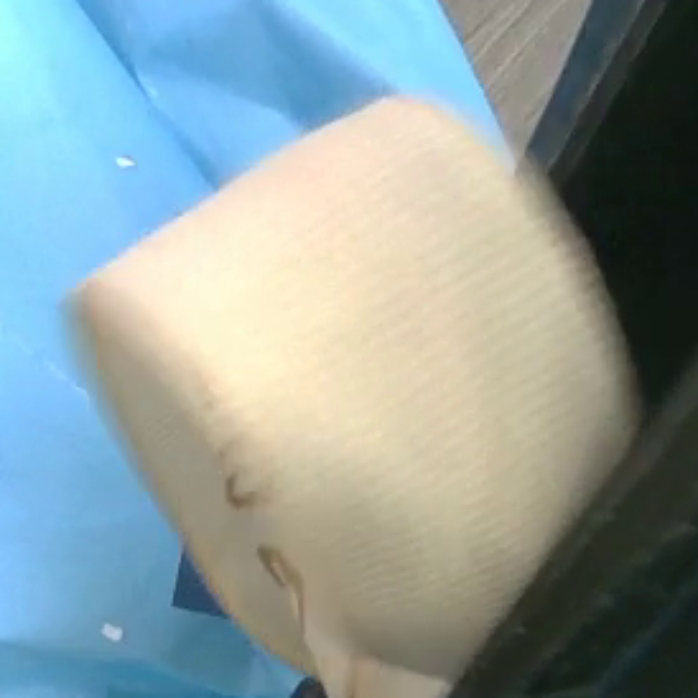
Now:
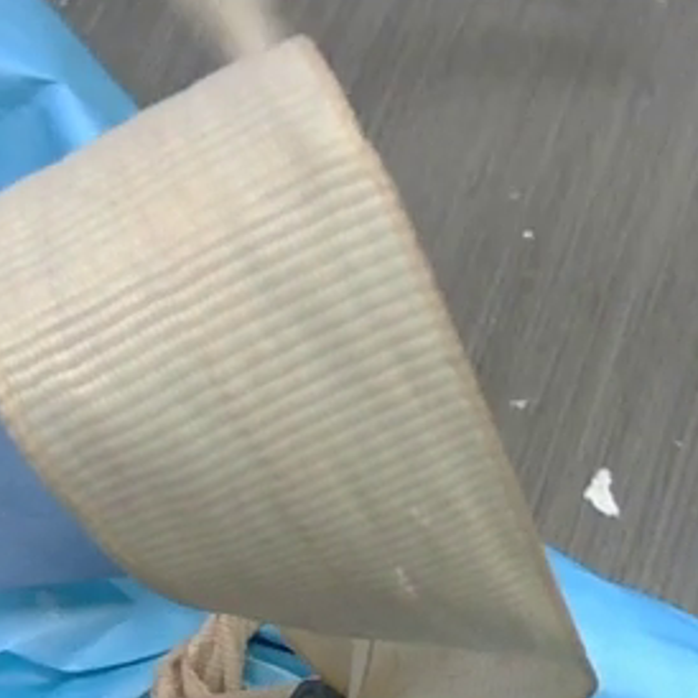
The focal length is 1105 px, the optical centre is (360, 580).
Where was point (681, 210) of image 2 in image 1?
out of view
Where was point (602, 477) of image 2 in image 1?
out of view
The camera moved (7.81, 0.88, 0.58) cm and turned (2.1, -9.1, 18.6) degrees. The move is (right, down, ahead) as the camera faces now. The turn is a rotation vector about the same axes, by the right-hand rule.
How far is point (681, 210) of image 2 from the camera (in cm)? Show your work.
In image 1: out of view, so can't triangulate
Depth by eye ≈ 25.3 cm
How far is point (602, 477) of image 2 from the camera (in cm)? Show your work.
In image 1: out of view, so can't triangulate
Depth by eye ≈ 23.0 cm
